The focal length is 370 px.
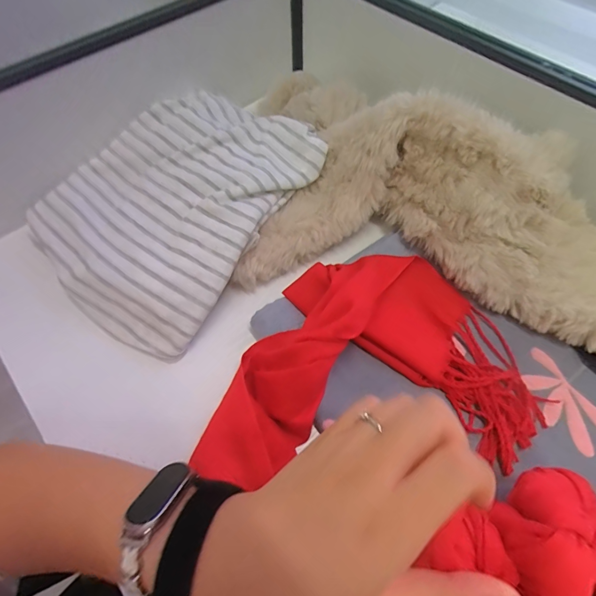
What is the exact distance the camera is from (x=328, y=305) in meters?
0.29

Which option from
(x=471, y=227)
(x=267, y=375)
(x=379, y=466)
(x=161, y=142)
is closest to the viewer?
(x=379, y=466)

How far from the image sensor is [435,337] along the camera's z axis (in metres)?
0.33

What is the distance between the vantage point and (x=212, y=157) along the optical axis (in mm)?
392

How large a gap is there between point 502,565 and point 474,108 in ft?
1.08

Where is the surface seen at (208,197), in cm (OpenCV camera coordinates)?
(-8.7, -9.8, 36.1)

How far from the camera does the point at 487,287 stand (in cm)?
33.7

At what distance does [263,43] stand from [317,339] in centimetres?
42.1

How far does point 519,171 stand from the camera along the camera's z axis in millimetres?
311

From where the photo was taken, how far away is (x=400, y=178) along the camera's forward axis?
369 mm

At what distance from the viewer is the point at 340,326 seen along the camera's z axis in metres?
0.28

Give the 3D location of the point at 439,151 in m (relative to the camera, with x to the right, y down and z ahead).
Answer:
(0.131, -0.136, 0.340)

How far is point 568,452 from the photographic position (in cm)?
29.2

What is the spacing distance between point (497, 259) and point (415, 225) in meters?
0.08

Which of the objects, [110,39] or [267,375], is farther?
[110,39]

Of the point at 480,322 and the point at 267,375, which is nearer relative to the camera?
the point at 267,375

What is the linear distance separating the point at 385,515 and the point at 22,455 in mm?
254

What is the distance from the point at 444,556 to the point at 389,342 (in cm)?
16.3

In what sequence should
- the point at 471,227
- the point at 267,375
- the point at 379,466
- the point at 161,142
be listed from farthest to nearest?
the point at 161,142 > the point at 471,227 > the point at 267,375 > the point at 379,466

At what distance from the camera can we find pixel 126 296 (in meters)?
0.34

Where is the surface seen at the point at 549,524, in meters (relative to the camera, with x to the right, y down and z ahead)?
(0.116, 0.104, 0.169)

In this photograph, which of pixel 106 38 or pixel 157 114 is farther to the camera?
pixel 157 114

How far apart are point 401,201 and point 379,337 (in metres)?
0.15
